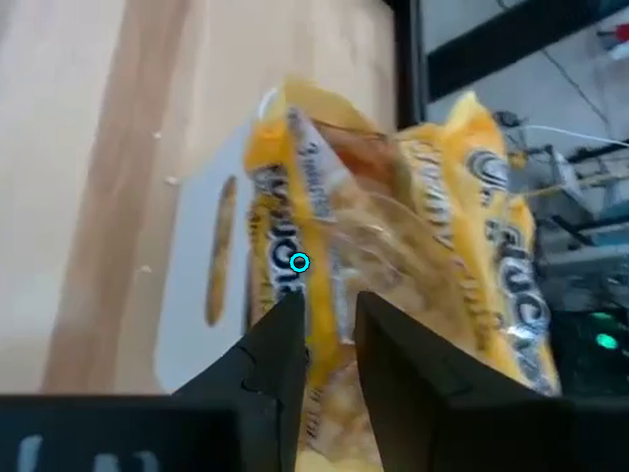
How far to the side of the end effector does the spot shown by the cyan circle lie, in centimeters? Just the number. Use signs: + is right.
-0.9
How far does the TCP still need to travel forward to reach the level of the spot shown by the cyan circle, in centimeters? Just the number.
4.1
